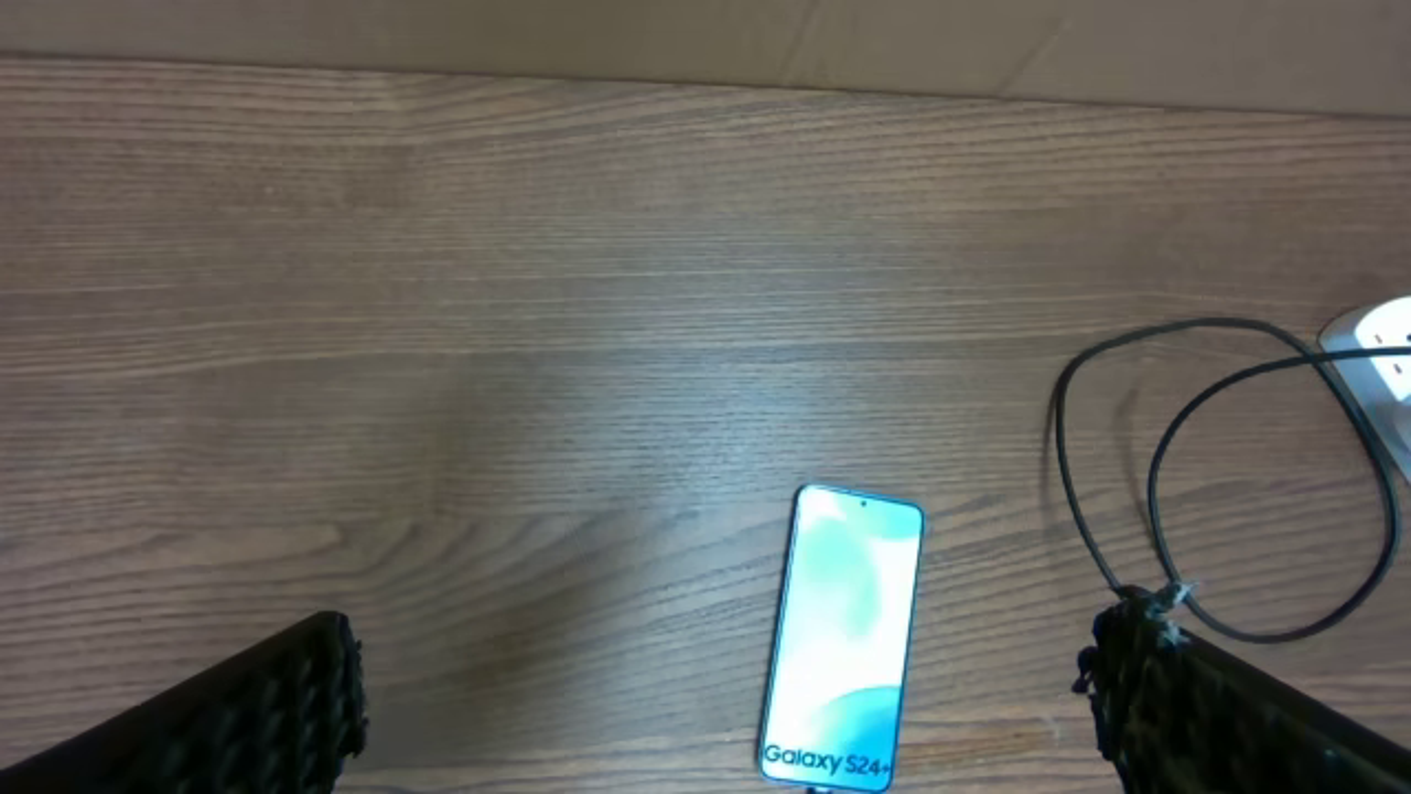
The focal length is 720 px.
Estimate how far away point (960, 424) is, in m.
0.429
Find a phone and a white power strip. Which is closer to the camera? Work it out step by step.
Phone: at (830, 728), depth ≈ 38.4 cm
White power strip: at (1374, 327), depth ≈ 45.3 cm
Comparison: 38.4 < 45.3
Closer to the camera: phone
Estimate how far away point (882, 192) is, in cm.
44.3
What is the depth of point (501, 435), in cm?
38.7
